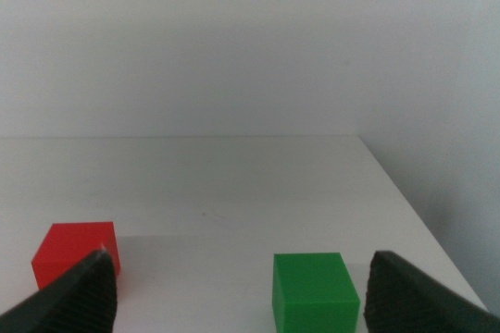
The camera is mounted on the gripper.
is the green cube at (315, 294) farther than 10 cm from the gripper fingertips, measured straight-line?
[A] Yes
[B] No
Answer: A
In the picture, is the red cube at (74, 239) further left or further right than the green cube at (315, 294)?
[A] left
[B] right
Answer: A
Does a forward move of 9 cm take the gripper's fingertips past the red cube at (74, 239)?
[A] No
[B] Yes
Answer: A
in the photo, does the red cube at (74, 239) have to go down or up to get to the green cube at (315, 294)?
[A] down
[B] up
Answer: A
